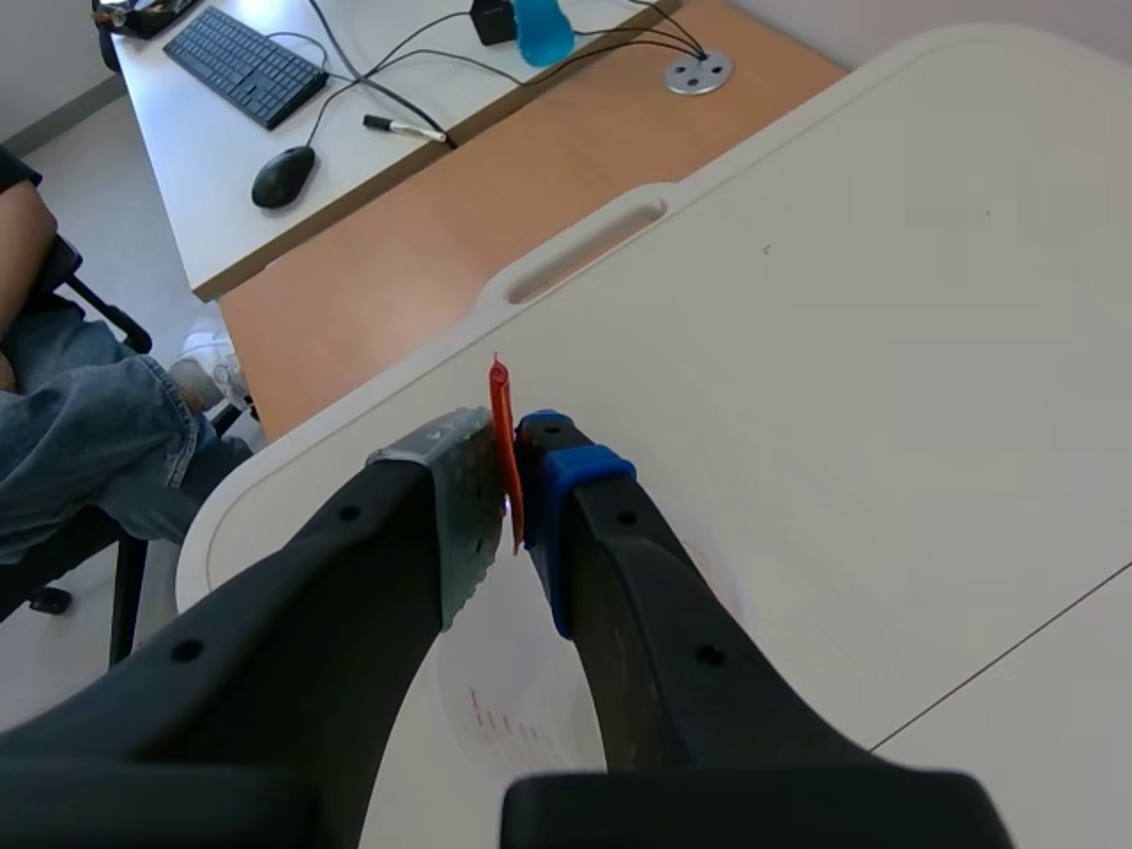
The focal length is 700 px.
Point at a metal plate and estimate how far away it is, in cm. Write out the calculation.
Position in the image: (690, 75)
Endpoints: (665, 81), (732, 67)
Apparent span = √((732 - 665)² + (81 - 67)²) = 68 px
Real span ≈ 7.5 cm
Depth = focal length × real span / apparent span = 700 × 7.5 / 68 = 77.2 cm
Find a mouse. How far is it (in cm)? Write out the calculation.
Position in the image: (280, 177)
Endpoints: (256, 205), (311, 150)
Apparent span = √((311 - 256)² + (205 - 150)²) = 78 px
Real span ≈ 9.7 cm
Depth = focal length × real span / apparent span = 700 × 9.7 / 78 = 87.1 cm
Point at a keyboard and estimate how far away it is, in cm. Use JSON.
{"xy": [257, 75], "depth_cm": 98.5}
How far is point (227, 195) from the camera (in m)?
0.880
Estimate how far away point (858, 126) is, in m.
0.372
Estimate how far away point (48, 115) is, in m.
2.566
